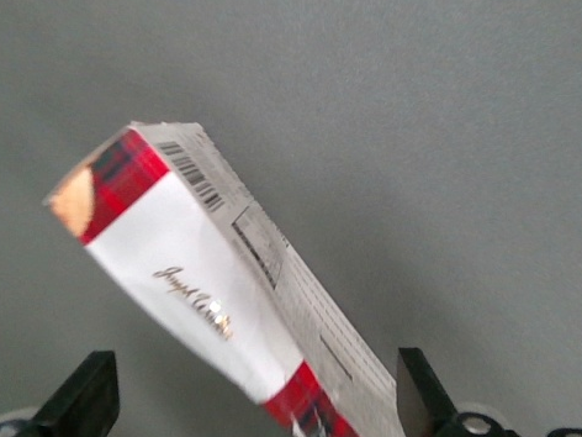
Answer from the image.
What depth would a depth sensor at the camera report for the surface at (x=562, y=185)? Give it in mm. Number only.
216

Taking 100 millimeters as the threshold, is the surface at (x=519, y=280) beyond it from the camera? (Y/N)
Y

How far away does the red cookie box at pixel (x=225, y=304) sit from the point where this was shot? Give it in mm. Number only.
149

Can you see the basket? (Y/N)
N

